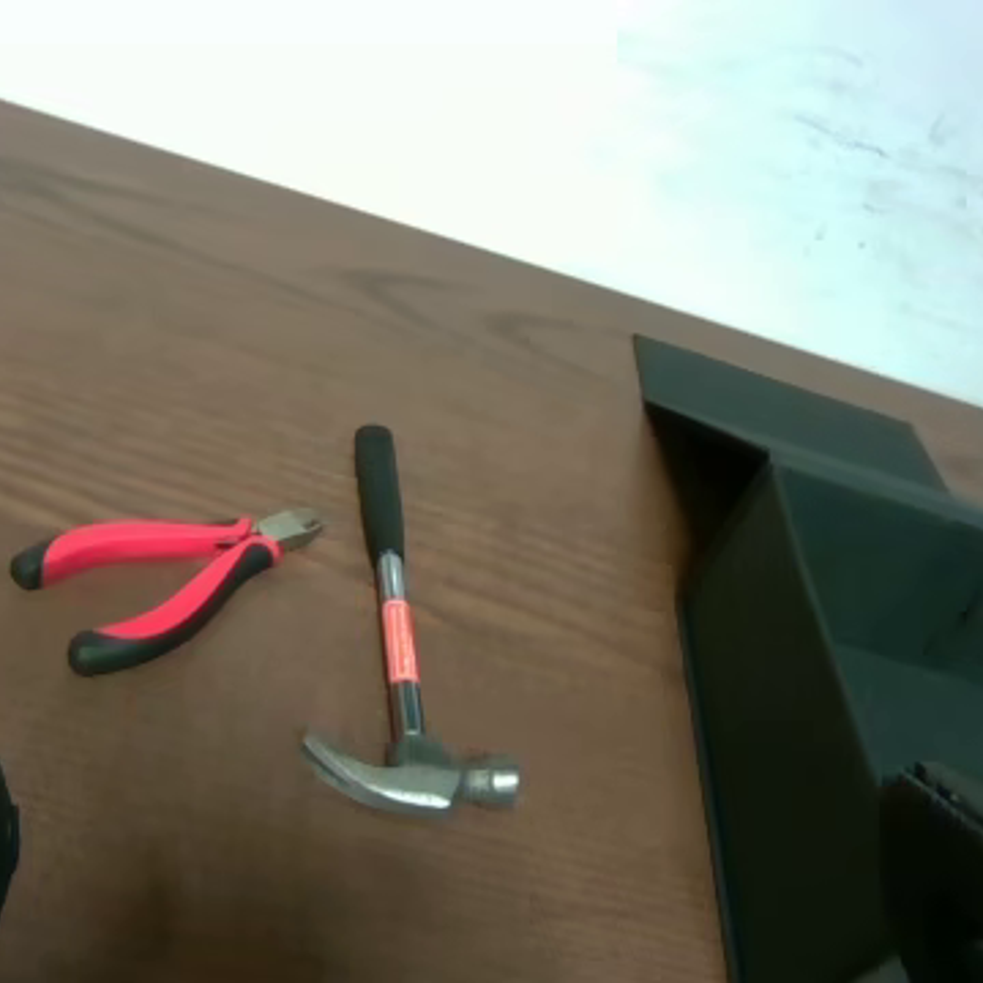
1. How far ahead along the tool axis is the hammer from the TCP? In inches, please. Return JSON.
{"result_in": 5.1}
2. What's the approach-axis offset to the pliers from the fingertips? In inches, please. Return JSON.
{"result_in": 8.1}
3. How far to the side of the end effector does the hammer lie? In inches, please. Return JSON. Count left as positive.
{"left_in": 0.2}
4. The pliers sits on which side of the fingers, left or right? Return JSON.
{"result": "left"}
